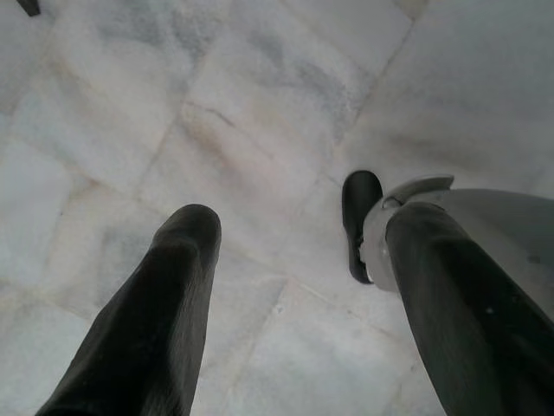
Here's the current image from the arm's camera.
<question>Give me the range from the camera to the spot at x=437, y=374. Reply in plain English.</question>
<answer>Relative to the camera, the spot at x=437, y=374 sits at a depth of 76 millimetres.</answer>
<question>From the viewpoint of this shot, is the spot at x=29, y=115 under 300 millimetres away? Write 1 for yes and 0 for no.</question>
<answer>0</answer>
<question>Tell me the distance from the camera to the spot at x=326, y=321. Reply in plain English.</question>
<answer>The distance between the lens and the spot at x=326, y=321 is 611 millimetres.</answer>
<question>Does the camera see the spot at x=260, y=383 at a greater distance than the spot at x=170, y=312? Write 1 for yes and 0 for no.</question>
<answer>1</answer>
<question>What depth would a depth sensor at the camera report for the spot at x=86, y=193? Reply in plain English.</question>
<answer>Seen from the camera, the spot at x=86, y=193 lies at a depth of 614 millimetres.</answer>
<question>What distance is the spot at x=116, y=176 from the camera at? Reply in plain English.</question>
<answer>The spot at x=116, y=176 lies at roughly 608 millimetres from the camera.</answer>
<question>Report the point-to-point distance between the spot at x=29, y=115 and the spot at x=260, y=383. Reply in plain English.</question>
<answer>The straight-line distance between the spot at x=29, y=115 and the spot at x=260, y=383 is 627 millimetres.</answer>
